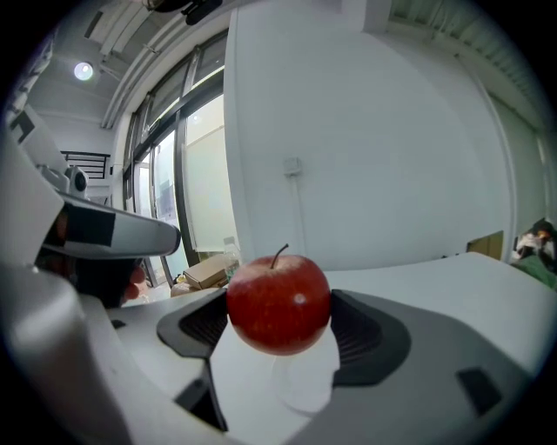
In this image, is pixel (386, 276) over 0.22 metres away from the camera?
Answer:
Yes.
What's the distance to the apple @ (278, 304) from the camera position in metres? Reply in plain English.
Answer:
Roughly 0.056 metres from the viewpoint.
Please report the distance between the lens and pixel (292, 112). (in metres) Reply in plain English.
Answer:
Depth: 0.568 metres.
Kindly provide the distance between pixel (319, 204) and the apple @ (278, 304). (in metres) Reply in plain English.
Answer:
Around 0.587 metres, point to point.
